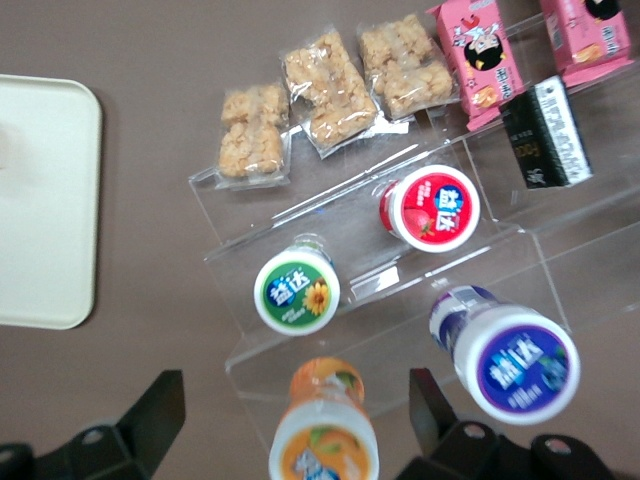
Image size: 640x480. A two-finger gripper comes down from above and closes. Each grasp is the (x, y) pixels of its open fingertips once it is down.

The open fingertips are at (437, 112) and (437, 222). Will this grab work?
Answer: No

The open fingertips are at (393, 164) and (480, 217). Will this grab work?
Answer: Yes

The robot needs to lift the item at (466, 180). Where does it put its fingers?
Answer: [[422, 155], [428, 264]]

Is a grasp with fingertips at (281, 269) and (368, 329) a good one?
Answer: No

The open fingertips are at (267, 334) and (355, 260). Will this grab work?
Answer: Yes

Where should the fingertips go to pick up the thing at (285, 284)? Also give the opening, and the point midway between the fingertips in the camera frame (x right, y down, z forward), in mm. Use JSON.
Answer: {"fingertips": [[252, 262], [348, 308]], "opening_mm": 77, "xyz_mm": [-17, 32, 278]}

